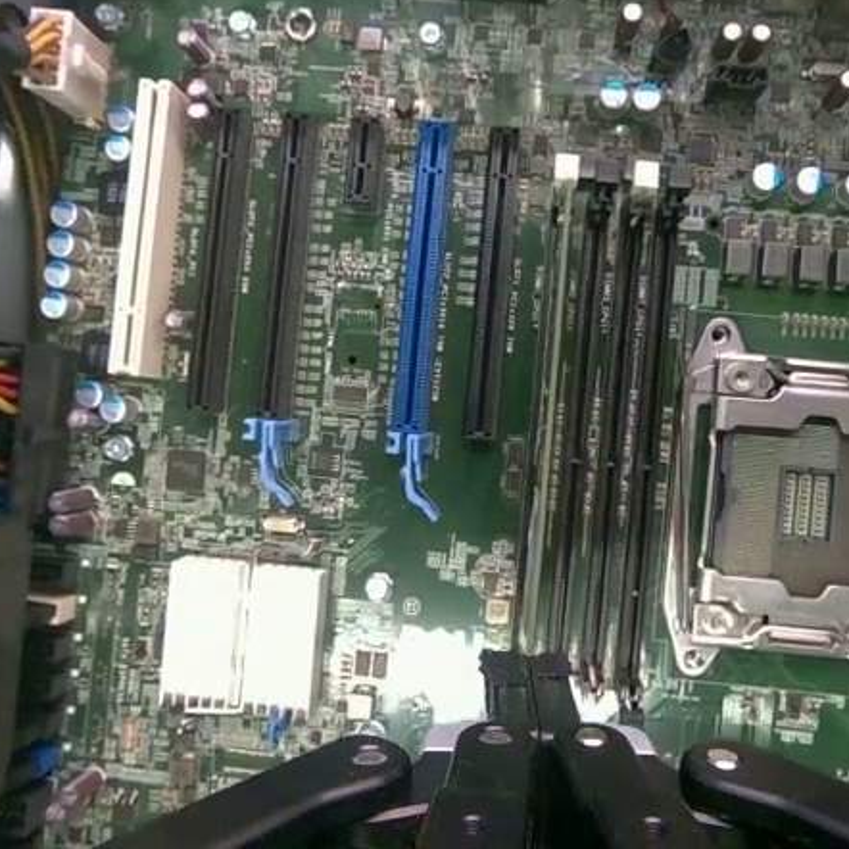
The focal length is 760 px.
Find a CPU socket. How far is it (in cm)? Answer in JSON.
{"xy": [809, 536], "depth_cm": 21.8}
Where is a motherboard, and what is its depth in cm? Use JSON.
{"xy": [571, 315], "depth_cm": 22.4}
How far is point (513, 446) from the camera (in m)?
0.224
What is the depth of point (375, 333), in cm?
22.8
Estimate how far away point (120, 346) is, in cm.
21.6
